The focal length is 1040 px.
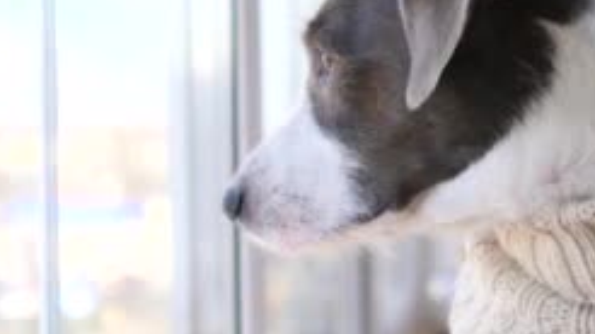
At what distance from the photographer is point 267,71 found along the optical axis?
4.54ft

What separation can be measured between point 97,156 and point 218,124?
0.18 meters

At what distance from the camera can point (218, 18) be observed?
41.0 inches

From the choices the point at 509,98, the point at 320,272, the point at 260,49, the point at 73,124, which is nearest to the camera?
the point at 509,98

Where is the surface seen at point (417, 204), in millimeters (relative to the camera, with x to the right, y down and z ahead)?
(88, 28, 764)

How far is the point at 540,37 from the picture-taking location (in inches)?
28.3

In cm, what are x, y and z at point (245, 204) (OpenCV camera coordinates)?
(-4, 3, 80)

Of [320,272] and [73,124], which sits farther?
[320,272]

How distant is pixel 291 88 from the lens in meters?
1.49

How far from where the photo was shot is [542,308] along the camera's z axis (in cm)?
72

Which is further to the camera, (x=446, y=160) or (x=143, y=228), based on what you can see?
(x=143, y=228)

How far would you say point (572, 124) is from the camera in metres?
0.71

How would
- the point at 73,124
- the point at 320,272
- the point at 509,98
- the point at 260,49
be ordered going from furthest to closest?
the point at 320,272 → the point at 260,49 → the point at 73,124 → the point at 509,98

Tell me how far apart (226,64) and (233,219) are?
0.91 ft

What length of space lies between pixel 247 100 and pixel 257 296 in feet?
0.62

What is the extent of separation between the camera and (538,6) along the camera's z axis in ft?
2.38

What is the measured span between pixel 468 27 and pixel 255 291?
1.29 feet

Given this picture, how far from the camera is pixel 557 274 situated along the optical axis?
72 cm

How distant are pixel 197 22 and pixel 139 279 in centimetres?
26

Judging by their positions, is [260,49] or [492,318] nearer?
[492,318]

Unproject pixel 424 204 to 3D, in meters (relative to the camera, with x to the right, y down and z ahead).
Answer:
(0.09, 0.03, 0.76)

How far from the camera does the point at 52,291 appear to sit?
2.53 ft

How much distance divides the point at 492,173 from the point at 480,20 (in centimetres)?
11
